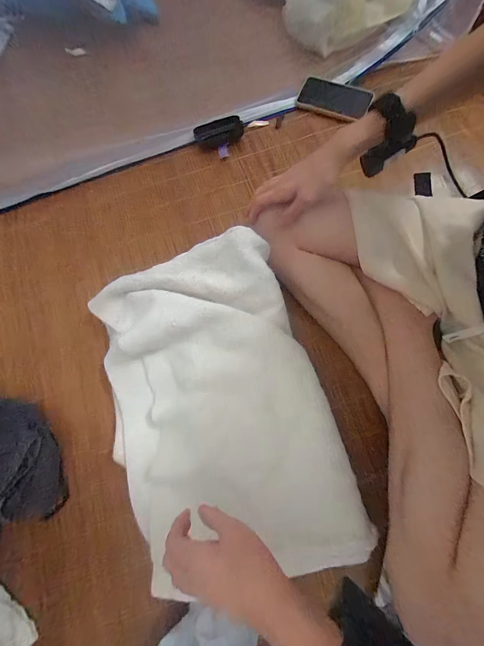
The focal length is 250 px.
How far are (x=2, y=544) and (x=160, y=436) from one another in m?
0.32

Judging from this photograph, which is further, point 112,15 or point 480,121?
point 112,15

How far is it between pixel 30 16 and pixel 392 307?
1.12 metres

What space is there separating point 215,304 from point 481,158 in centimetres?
65.4

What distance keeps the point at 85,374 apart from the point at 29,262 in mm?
263

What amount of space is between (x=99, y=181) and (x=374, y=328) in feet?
2.14

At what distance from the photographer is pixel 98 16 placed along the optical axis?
0.62 meters

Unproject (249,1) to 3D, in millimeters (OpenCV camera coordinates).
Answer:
(23, -928, 735)

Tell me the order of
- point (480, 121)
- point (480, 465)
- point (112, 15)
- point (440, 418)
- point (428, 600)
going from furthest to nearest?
point (112, 15)
point (480, 121)
point (440, 418)
point (480, 465)
point (428, 600)

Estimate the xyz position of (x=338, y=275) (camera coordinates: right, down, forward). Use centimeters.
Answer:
(17.0, -8.4, 44.9)

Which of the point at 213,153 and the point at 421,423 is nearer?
the point at 421,423

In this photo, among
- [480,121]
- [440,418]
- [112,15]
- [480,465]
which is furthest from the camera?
[112,15]

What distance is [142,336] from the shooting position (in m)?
0.41

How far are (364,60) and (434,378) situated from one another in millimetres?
674

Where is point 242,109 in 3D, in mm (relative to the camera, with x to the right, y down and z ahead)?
(0, -485, 578)

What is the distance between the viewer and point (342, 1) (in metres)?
0.54

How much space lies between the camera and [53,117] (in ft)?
2.39

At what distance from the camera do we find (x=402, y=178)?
549mm

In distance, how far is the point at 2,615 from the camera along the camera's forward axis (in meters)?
0.39

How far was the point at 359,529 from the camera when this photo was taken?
34.1 centimetres

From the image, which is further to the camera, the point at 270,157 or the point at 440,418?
the point at 270,157

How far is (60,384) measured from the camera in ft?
1.53

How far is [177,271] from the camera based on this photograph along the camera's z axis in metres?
0.44
